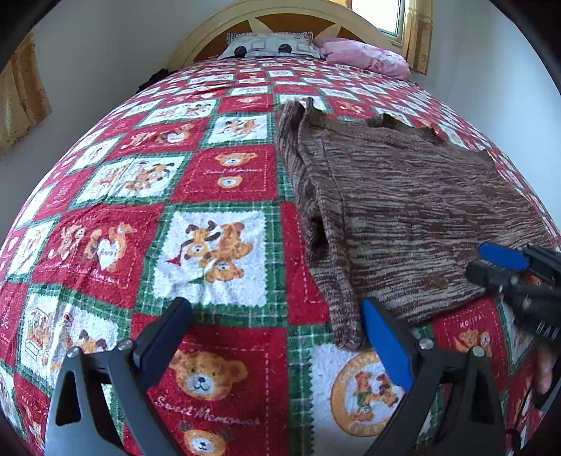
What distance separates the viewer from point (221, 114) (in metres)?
0.281

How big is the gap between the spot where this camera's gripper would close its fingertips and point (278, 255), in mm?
25

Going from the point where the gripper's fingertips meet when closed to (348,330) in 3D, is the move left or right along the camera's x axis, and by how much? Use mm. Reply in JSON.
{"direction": "right", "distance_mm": 39}

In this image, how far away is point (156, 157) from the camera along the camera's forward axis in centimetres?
21.7

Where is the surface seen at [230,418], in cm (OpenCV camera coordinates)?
(-2.2, 8.9, 7.7)

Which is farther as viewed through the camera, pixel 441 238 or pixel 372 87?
pixel 372 87

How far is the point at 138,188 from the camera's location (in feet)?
0.592

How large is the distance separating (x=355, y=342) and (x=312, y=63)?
1119mm

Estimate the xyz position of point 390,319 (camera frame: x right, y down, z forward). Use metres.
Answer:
(0.054, 0.037, 0.084)

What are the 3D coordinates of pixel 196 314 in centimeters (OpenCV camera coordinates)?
(-4.4, 4.3, 11.1)

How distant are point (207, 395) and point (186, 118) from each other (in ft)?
1.178

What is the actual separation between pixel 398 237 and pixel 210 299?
0.132 meters

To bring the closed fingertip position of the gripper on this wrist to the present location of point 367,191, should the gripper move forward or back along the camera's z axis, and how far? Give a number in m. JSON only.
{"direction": "forward", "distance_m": 0.021}

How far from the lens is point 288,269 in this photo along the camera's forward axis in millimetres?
131

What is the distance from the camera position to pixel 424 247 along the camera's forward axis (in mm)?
135

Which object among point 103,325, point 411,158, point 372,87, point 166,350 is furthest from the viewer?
point 372,87

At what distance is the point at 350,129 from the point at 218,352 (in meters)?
0.264

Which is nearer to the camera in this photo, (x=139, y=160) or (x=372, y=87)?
(x=139, y=160)

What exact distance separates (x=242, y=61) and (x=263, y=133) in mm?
942

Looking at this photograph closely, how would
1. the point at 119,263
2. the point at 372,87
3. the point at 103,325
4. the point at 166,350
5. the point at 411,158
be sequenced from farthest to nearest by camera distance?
the point at 372,87, the point at 411,158, the point at 119,263, the point at 103,325, the point at 166,350

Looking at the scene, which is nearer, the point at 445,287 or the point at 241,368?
the point at 241,368

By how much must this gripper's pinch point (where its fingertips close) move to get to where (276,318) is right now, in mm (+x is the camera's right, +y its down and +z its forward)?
(1, 8, -19)

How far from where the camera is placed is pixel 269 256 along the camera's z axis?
0.136m

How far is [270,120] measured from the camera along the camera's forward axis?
264mm

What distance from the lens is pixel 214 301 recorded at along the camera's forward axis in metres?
0.116

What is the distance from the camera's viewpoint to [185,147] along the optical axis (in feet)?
0.747

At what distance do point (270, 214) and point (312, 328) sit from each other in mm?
87
